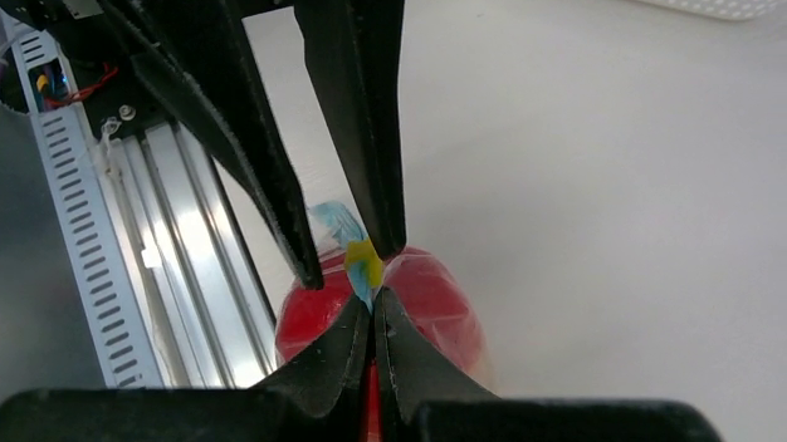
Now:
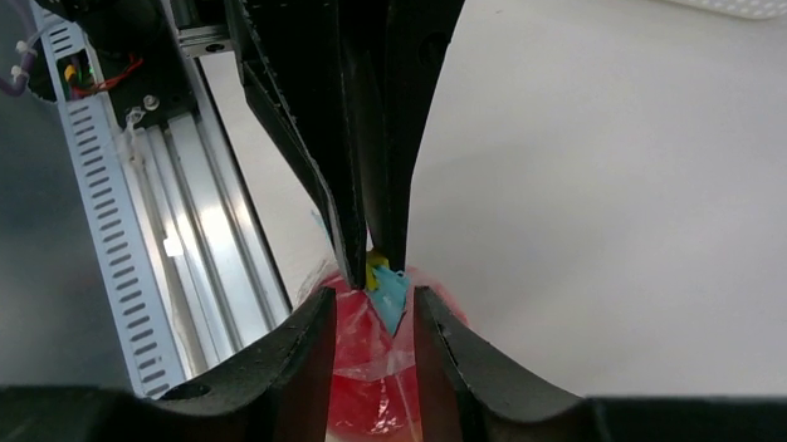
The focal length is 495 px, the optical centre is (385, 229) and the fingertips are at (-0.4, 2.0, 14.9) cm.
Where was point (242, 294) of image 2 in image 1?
[224, 307]
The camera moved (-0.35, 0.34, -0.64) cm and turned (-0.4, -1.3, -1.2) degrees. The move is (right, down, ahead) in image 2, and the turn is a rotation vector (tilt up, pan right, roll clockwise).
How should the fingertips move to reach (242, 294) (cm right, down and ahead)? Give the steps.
In image 1: (224, 307)
Lens distortion: small
Without the rotation = (224, 307) rotated by (0.4, 1.3, 1.2) degrees = (235, 300)
Parallax in x = 235 − 242 = -7 px, too small to triangulate
Depth ≈ 38.4 cm
Right of the camera = (x − centre x) × depth / focal length = (242 − 385) × 38.4 / 495 = -11.1 cm
Down from the camera = (y − centre y) × depth / focal length = (294 − 229) × 38.4 / 495 = 5.0 cm
Offset = (right, down, depth) − fingertips = (-11.1, 5.0, 38.4) − (-0.4, 2.0, 14.9) = (-10.7, 3.0, 23.5) cm
Is that point where the fingertips would close? no
